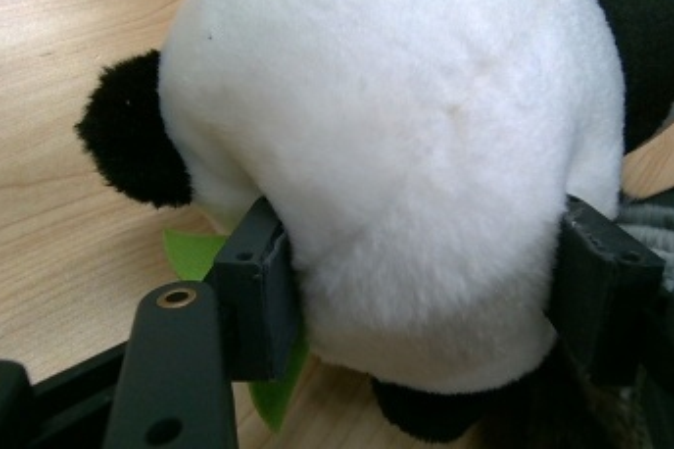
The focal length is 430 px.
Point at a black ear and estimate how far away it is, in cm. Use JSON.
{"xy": [140, 161], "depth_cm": 10.2}
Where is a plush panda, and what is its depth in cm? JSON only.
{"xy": [414, 106], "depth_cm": 7.5}
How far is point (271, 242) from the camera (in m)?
0.080
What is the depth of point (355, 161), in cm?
7.7
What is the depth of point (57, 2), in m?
0.177
